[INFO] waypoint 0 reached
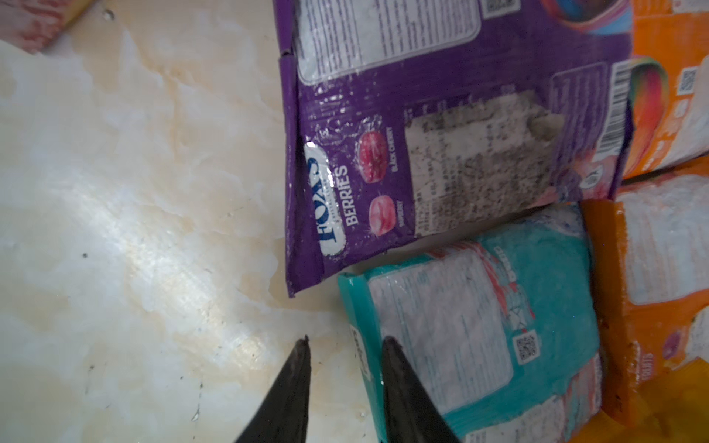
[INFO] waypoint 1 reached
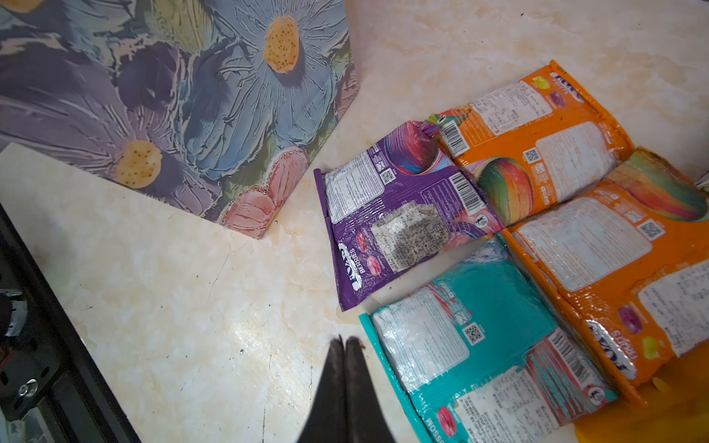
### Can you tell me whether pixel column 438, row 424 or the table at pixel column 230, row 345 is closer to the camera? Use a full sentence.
Of the table at pixel column 230, row 345 and pixel column 438, row 424, the one nearer the lens is pixel column 438, row 424.

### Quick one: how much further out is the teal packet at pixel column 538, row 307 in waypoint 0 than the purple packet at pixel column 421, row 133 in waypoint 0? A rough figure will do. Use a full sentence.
Along the depth axis, the teal packet at pixel column 538, row 307 in waypoint 0 lies beyond the purple packet at pixel column 421, row 133 in waypoint 0 by 28mm.

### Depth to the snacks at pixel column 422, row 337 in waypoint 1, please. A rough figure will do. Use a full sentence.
The estimated depth of the snacks at pixel column 422, row 337 in waypoint 1 from the camera is 199mm.

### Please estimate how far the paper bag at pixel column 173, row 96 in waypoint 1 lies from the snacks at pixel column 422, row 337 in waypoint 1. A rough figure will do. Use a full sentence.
The estimated distance from the snacks at pixel column 422, row 337 in waypoint 1 to the paper bag at pixel column 173, row 96 in waypoint 1 is 229mm.

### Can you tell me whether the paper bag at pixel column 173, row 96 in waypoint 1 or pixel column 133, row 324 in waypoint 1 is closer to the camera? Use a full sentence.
Of the paper bag at pixel column 173, row 96 in waypoint 1 and pixel column 133, row 324 in waypoint 1, nearest the camera position is the paper bag at pixel column 173, row 96 in waypoint 1.

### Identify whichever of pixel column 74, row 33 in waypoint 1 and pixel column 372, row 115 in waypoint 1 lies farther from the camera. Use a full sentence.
Comparing how far pixel column 74, row 33 in waypoint 1 and pixel column 372, row 115 in waypoint 1 are from the camera, the farther is pixel column 372, row 115 in waypoint 1.

